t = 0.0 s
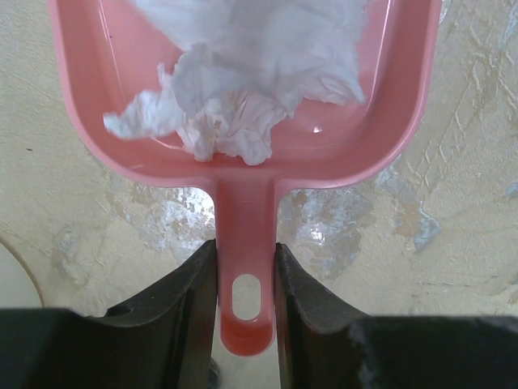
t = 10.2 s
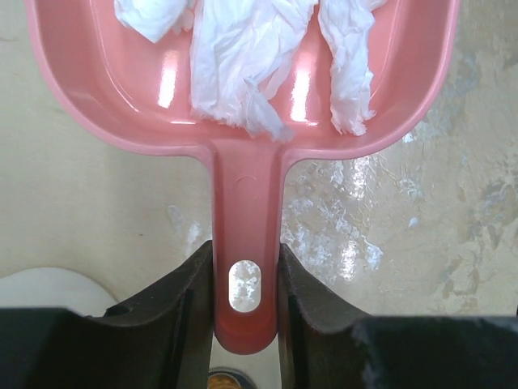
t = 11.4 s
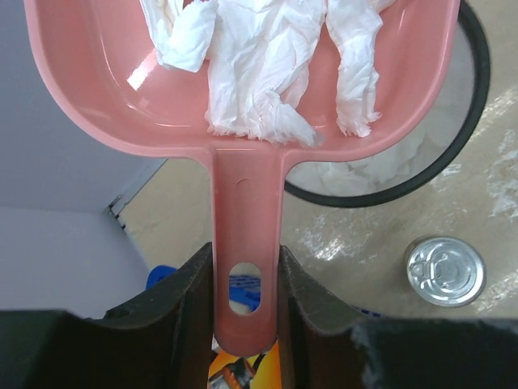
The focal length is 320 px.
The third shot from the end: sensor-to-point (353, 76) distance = 127mm
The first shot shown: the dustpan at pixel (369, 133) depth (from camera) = 147mm
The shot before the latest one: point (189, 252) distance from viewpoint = 299mm
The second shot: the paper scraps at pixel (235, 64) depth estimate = 124mm
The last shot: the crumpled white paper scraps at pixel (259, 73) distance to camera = 127mm
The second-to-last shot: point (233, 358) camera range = 309mm
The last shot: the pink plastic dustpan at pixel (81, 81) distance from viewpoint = 115mm
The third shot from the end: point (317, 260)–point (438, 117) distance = 99mm
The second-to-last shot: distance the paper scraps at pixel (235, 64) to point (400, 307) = 273mm
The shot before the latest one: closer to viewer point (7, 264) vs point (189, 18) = point (189, 18)
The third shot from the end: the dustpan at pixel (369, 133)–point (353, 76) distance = 31mm
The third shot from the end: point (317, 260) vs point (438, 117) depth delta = 40mm
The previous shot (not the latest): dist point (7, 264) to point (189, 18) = 318mm
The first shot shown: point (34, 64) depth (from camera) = 147mm
